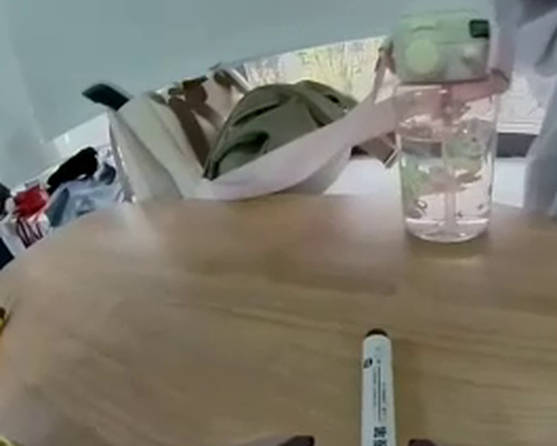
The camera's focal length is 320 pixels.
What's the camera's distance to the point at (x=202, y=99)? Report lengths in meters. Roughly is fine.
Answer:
0.59
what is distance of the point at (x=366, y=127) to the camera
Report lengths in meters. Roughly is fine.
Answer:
0.30
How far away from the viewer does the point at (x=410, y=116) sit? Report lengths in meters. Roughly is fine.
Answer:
0.22
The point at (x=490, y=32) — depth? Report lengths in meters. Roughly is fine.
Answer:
0.17
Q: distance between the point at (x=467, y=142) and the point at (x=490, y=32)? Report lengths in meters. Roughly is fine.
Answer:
0.08
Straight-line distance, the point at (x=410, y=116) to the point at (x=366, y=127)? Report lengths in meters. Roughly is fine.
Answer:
0.08
